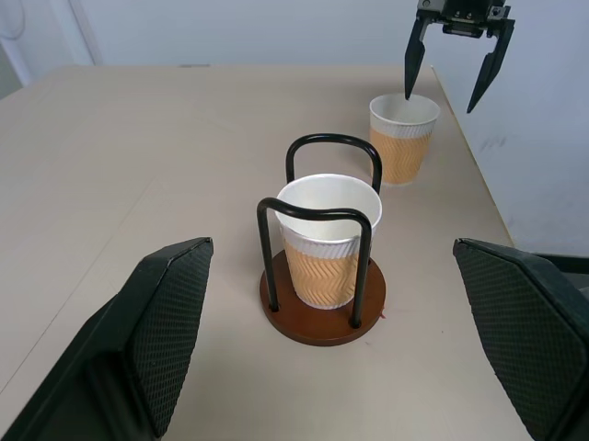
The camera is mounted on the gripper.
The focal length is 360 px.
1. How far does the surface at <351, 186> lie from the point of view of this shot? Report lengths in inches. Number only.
10.7
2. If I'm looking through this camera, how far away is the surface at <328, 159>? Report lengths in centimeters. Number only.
45.8
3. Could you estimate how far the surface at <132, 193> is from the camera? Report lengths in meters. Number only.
0.424
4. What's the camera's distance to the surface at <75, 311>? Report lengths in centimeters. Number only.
30.6
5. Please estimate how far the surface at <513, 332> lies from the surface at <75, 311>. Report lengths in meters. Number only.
0.331
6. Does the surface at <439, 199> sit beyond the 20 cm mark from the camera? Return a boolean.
True
